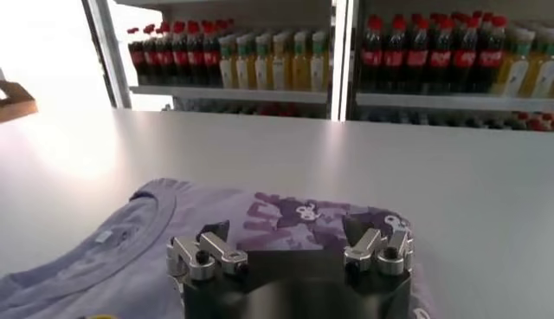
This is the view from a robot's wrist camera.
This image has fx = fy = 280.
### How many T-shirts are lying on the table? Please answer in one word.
One

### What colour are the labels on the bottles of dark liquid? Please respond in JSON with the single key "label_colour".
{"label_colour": "red"}

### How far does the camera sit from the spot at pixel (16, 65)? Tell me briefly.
221.1 cm or so.

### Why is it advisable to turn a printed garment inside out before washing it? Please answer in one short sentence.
Doing so helps to protect the print from rubbing and fading.

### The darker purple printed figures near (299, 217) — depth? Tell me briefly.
Approximately 28.8 cm.

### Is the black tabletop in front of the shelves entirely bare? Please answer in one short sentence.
The tabletop is pale rather than black, and it is not bare, as clothing lies on it.

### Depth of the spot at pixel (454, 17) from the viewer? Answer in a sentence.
I'd say 100.3 cm.

